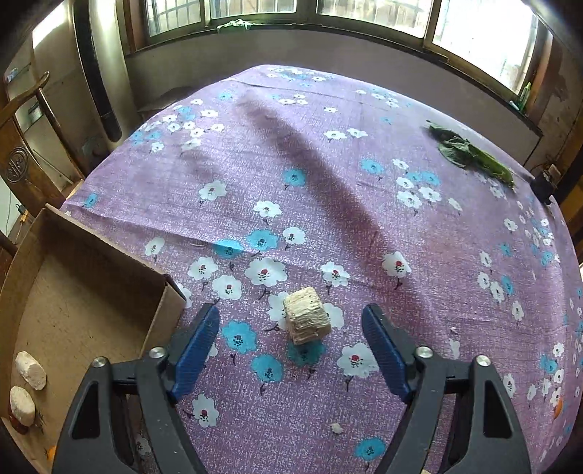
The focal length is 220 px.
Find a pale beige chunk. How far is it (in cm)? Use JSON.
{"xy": [307, 320], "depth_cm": 11.1}
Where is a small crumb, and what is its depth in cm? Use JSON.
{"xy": [336, 427], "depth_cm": 9.9}
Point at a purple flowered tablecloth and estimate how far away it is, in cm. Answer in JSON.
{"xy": [328, 175], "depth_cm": 18.2}
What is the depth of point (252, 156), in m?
0.217
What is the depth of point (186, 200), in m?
0.183
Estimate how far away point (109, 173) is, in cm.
20.1
